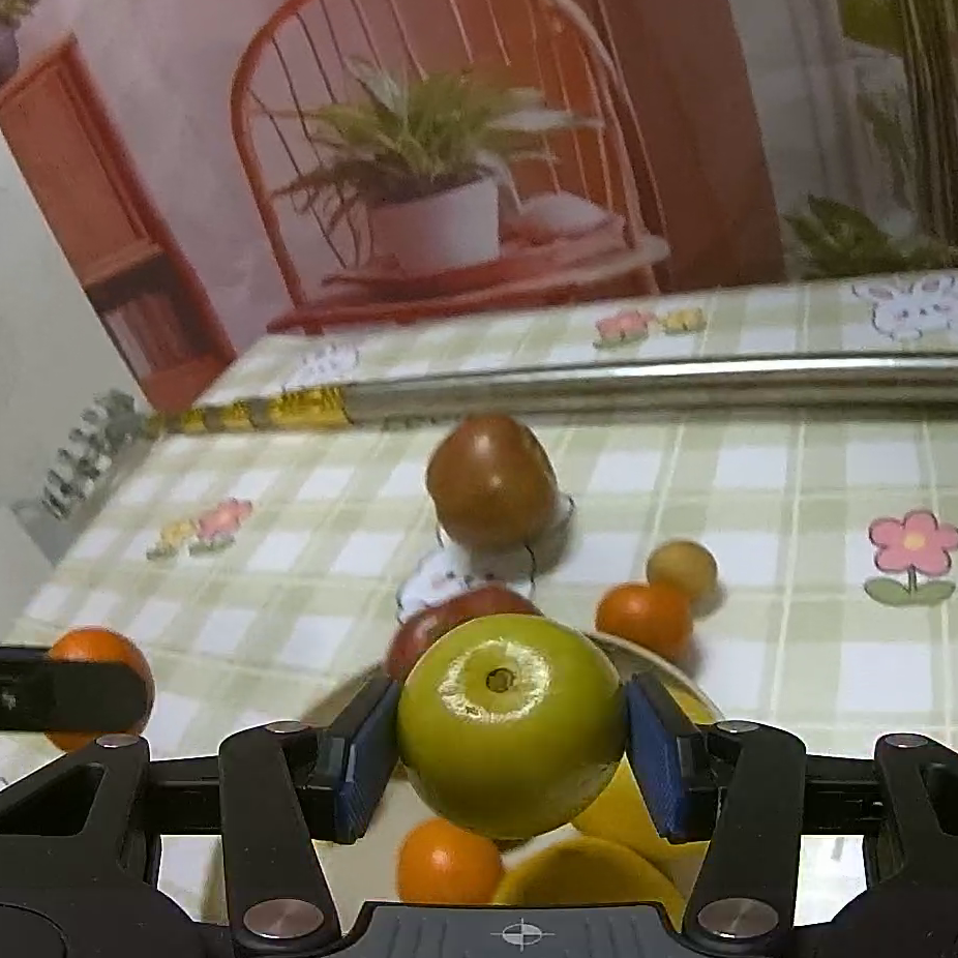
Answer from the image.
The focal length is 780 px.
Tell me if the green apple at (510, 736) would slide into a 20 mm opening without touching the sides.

No

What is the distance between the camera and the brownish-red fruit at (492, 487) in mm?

351 mm

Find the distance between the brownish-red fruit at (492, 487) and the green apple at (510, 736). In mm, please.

234 mm

